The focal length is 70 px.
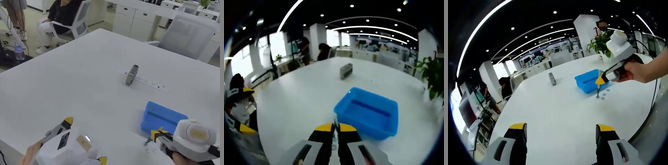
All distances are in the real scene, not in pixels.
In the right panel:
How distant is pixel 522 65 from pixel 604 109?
5.488 meters

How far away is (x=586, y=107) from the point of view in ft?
0.875

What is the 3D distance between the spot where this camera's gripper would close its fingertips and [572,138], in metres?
0.114

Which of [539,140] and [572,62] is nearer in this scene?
[539,140]

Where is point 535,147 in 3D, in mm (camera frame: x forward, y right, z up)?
(176, -89, -196)

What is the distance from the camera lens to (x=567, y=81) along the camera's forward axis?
1.639 ft

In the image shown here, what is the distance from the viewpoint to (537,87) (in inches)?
23.33

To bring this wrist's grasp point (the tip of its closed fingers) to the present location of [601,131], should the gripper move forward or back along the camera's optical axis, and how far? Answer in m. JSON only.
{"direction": "back", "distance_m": 0.046}

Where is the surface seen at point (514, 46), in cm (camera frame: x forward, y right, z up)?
(331.8, -306.0, 271.9)

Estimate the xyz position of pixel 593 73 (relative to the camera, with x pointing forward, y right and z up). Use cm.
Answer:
(41.5, 19.5, 9.9)

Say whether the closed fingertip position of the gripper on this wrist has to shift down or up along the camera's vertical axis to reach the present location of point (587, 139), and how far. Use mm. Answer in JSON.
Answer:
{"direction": "down", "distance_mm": 84}

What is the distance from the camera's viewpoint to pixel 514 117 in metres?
0.345

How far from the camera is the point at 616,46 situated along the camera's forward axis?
12.1 centimetres

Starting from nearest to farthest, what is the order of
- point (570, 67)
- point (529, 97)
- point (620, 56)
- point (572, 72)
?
point (620, 56) < point (529, 97) < point (572, 72) < point (570, 67)

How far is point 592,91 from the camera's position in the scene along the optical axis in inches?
13.01

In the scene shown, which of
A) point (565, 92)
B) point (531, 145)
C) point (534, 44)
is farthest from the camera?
point (534, 44)

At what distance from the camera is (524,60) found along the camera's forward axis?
176.98 inches

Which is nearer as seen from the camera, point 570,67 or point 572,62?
point 570,67

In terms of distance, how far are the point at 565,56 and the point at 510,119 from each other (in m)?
1.676

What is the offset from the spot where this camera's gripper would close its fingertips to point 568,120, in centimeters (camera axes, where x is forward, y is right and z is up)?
(13.1, 1.8, -5.3)

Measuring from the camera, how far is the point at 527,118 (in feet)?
1.031

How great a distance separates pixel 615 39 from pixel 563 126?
0.992 ft

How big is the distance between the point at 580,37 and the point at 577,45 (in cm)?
51.8

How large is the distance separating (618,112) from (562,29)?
509.4 cm

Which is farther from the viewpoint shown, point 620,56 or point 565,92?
point 565,92

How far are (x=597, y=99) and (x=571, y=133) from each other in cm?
17.1

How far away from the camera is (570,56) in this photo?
5.473ft
